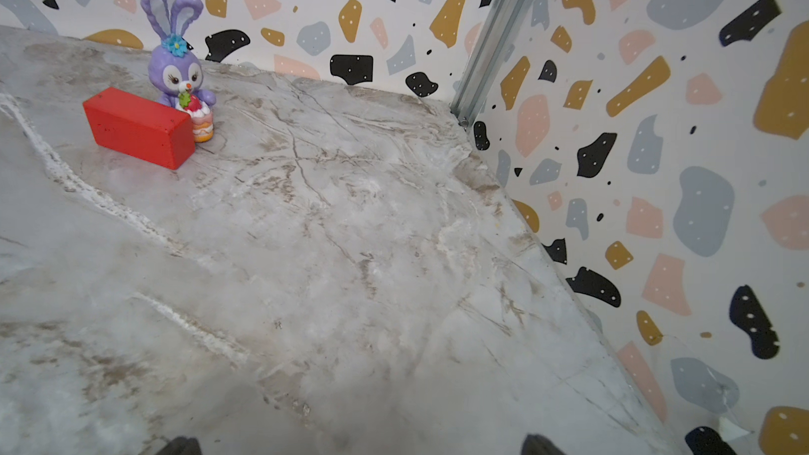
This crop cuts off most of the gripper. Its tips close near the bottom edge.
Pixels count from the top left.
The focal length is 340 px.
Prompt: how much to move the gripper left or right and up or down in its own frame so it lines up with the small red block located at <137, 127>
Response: 5.9 in to the left, then 2.5 in up

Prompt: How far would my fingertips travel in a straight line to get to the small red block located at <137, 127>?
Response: 9.3 in

